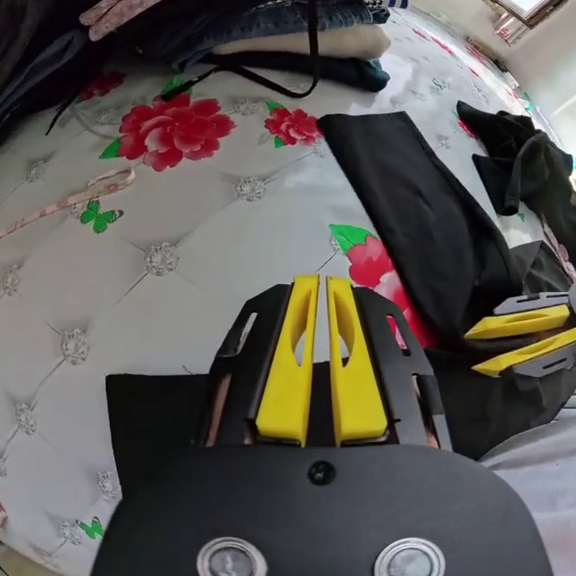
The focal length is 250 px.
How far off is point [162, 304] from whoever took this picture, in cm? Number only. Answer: 26.9
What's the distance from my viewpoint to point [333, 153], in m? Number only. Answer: 0.370
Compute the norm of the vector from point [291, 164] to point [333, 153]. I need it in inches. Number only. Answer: 3.2
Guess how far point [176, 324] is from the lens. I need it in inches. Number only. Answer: 10.5
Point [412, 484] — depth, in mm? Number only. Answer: 41
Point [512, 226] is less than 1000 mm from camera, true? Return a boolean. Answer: True
